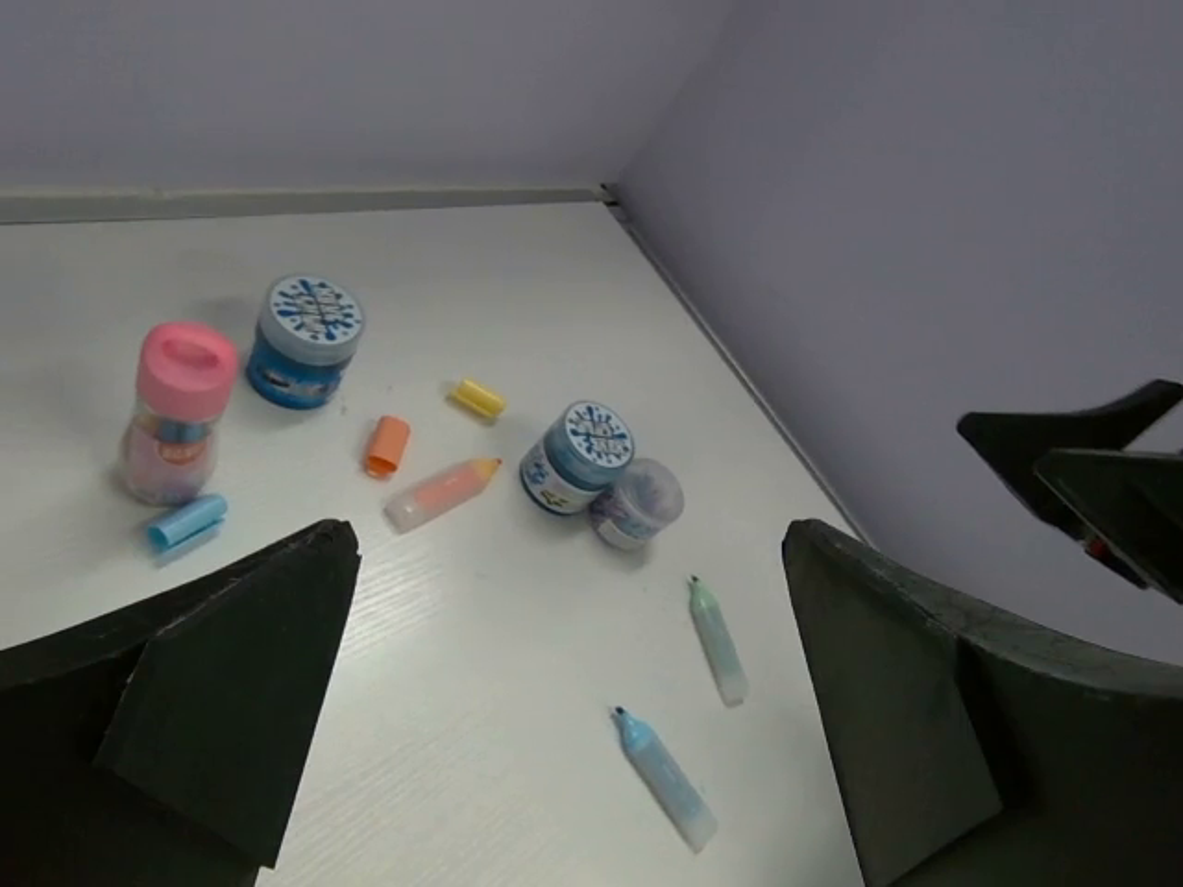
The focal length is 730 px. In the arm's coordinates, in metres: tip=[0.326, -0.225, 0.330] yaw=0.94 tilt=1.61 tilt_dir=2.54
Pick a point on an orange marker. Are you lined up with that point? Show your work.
Orange marker: at (437, 494)
Where the gripper would land, going straight down: (266, 856)
Gap right in the image: about 0.047 m
Gap up in the image: about 0.235 m
Image right, in the arm's axes = (cos(yaw), sin(yaw)) = (cos(0.94), sin(0.94)) = (0.590, 0.808)
Image up, in the arm's axes = (-sin(yaw), cos(yaw)) = (-0.808, 0.590)
Move = gap right * image right + gap up * image up = 0.047 * (0.590, 0.808) + 0.235 * (-0.808, 0.590) = (-0.162, 0.177) m
Target = tip + move = (0.326, -0.225) + (-0.162, 0.177) = (0.164, -0.048) m
Length of the move = sqrt((-0.162)^2 + 0.177^2) = 0.240 m
Lined up (within 0.02 m)? 0.240 >= 0.02, so no
